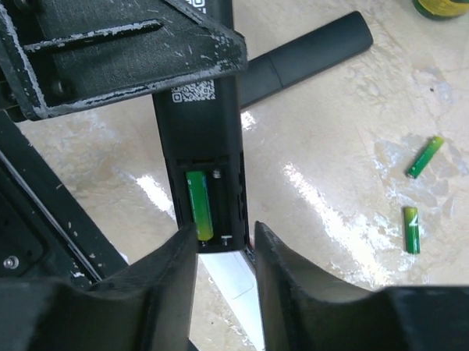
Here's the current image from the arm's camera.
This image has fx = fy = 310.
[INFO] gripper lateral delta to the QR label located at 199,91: left by 0.01 metres
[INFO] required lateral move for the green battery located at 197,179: left
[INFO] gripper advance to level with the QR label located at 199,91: 0.04 metres
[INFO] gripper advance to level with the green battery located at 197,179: 0.02 metres
